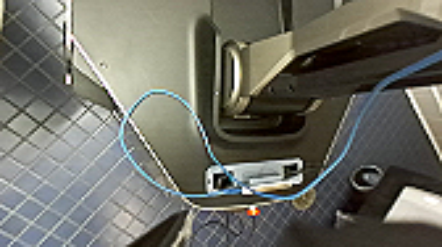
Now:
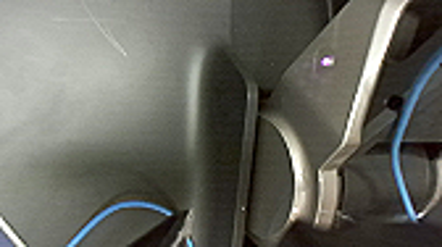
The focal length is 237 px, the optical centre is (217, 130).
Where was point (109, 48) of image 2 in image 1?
[150, 19]
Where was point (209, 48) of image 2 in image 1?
[198, 18]
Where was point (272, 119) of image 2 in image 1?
[229, 50]
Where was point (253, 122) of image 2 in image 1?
[220, 50]
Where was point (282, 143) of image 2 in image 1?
[232, 55]
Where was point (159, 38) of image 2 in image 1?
[172, 13]
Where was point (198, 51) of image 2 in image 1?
[192, 19]
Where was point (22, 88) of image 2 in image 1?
[117, 36]
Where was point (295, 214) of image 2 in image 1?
[237, 84]
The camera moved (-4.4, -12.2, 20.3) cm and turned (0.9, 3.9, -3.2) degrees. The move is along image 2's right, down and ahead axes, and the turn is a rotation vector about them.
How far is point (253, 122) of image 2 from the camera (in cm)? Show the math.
In image 1: (220, 50)
Lens distortion: small
Without the rotation = (220, 50) rotated by (-0.9, -3.9, 3.2) degrees = (208, 54)
Disparity in y = 54 - 122 = -68 px
Pixels from centre = 54 - 130 = -76 px
Depth = (focal length * move down - pixels from centre * move ahead) / disparity = (237 * (-12.2) - (-76) * 20.3) / (-68) = (-2891.4 - (-1542.8)) / (-68) = -1348.6 / (-68) = 19.8 cm
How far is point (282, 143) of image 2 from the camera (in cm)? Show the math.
In image 1: (232, 55)
Lens distortion: small
Without the rotation = (232, 55) rotated by (-0.9, -3.9, 3.2) degrees = (220, 60)
Disparity in y = 60 - 143 = -83 px
Pixels from centre = 60 - 130 = -70 px
Depth = (focal length * move down - pixels from centre * move ahead) / disparity = (237 * (-12.2) - (-70) * 20.3) / (-83) = (-2891.4 - (-1421)) / (-83) = -1470.4 / (-83) = 17.7 cm
